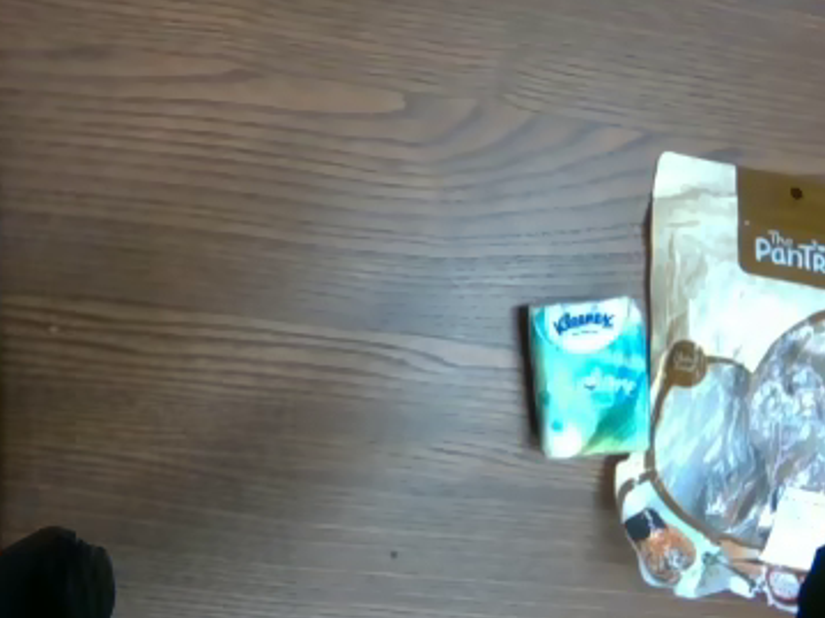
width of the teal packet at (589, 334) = 54 mm
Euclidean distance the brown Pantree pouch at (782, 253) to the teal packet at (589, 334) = 113 mm
